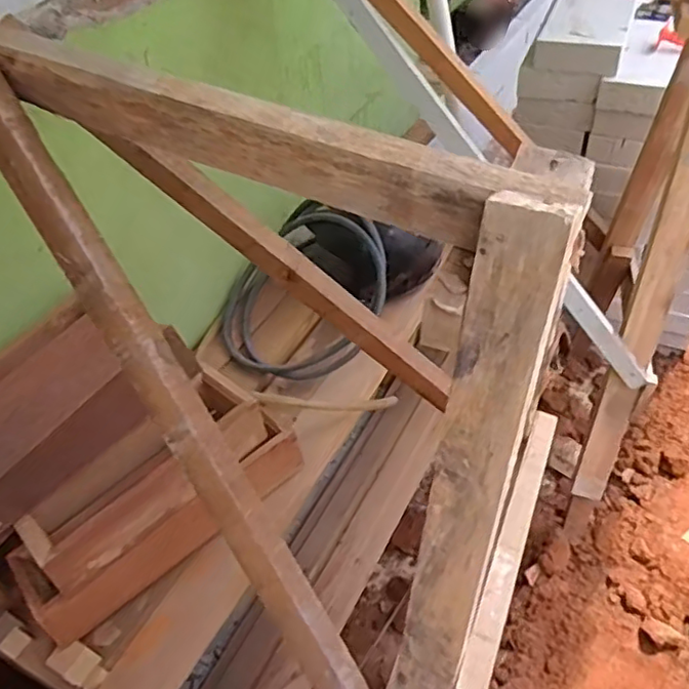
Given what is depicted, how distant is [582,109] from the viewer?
5.284 feet

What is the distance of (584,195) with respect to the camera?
0.53m

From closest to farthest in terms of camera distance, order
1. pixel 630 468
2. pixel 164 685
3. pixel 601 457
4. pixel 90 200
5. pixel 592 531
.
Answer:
pixel 164 685 → pixel 90 200 → pixel 601 457 → pixel 592 531 → pixel 630 468

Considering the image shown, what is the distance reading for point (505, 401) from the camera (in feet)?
1.81

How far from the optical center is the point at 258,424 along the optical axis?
117.0 cm

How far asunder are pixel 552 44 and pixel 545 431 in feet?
3.44

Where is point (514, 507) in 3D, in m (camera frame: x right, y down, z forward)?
(0.238, 0.226, 0.890)

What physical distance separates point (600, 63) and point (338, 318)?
1.03 m

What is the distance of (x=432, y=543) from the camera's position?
2.132ft

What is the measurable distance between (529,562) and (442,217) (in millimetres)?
1228

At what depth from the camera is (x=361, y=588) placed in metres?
1.58

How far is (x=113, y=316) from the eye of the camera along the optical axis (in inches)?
27.67

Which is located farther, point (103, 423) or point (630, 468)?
point (630, 468)

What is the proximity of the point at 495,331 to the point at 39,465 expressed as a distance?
0.77m

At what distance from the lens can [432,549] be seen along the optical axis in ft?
2.15

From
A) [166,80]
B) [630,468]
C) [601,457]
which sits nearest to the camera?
[166,80]

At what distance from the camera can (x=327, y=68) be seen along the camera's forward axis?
5.561ft

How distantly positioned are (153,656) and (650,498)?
4.111ft

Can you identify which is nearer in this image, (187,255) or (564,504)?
(187,255)

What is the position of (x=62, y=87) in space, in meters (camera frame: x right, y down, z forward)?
(-0.312, -0.285, 0.692)

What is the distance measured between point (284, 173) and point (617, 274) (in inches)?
52.33

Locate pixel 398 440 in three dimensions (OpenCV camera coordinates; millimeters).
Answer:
(153, 267, 1785)

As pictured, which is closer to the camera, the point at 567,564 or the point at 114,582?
the point at 114,582
